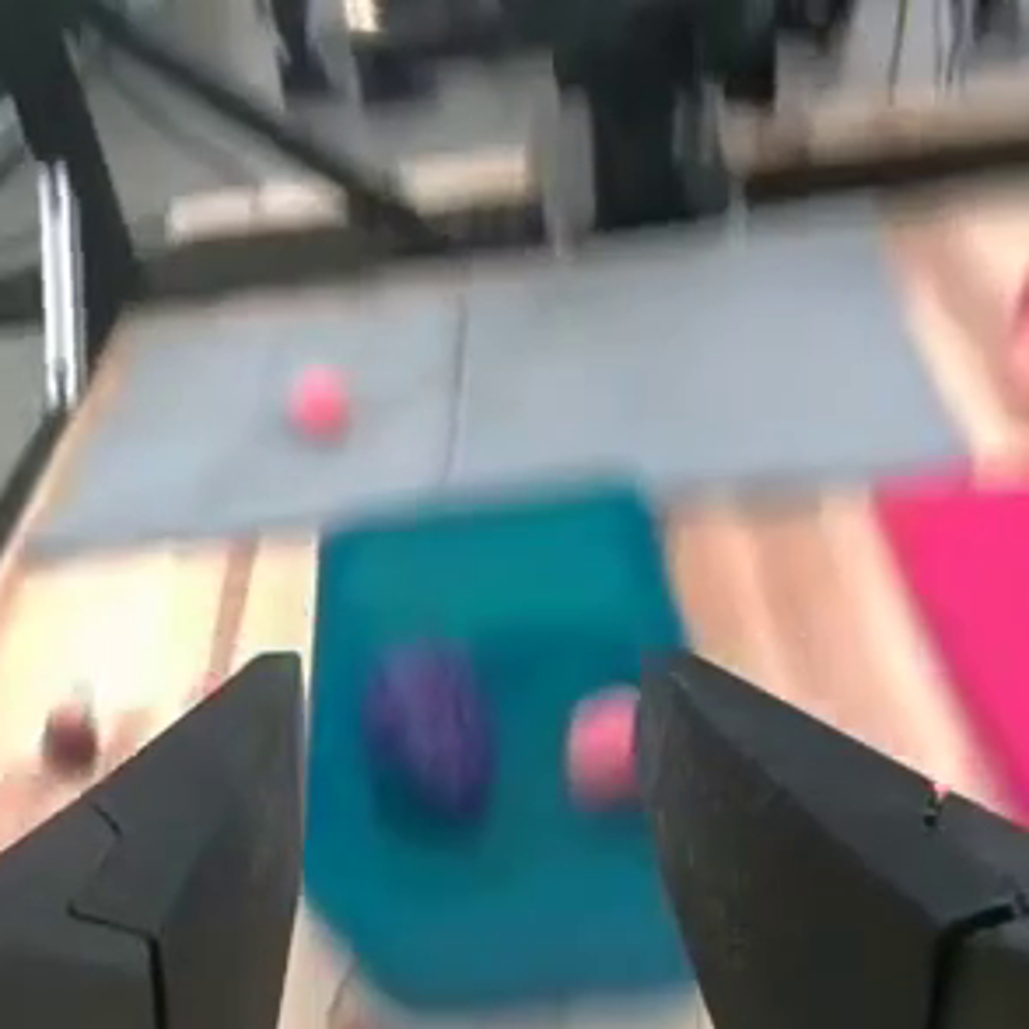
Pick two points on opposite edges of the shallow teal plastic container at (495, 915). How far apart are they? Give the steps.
True size ≈ 18.0 cm
Edges: (488, 504), (498, 1004)
Size in pixels = √((498 − 488)² + (1004 − 504)²) = 500 px
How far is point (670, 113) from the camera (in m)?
0.69
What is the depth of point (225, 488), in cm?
59.1
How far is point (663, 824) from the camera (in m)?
0.10
